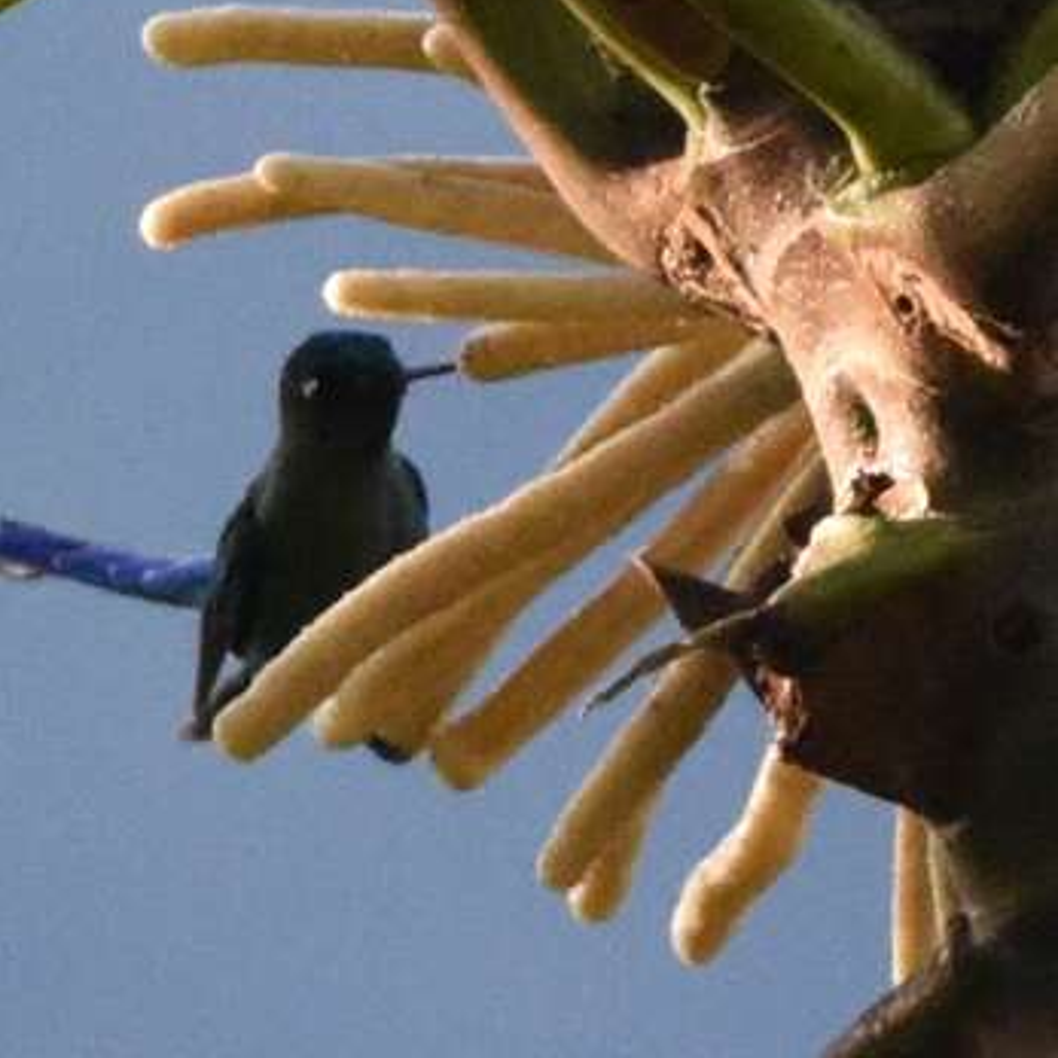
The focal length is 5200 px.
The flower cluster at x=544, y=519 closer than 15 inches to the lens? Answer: No
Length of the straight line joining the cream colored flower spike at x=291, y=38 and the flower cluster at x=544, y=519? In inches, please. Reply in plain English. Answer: My estimate is 4.6 inches.
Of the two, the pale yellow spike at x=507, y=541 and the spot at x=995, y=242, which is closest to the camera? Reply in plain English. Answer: The spot at x=995, y=242 is closest.
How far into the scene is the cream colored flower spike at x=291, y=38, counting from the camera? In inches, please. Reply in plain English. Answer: It's about 33.9 inches away.
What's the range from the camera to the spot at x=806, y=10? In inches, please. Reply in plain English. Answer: About 25.1 inches from the camera.
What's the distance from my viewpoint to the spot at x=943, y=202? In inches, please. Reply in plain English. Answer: Around 24.8 inches.
